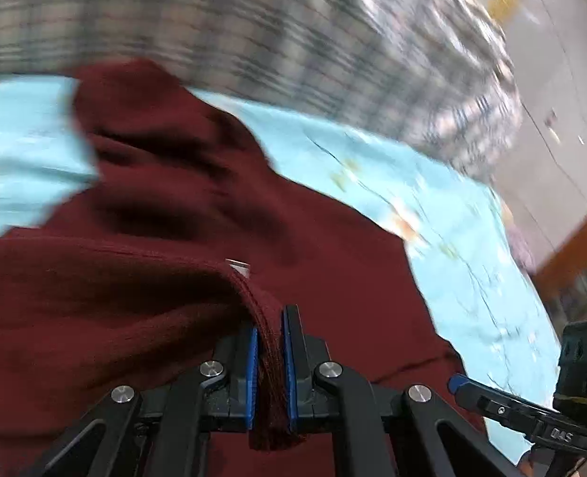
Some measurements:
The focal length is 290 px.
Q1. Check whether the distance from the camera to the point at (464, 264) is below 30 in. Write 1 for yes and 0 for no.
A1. 1

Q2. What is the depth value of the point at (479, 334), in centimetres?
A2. 45.3 cm

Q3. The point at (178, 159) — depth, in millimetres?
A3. 320 mm

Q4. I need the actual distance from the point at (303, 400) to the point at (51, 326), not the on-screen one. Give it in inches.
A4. 8.2 in

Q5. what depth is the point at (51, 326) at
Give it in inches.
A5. 6.3 in

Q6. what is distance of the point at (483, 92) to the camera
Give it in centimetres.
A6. 67.3 cm

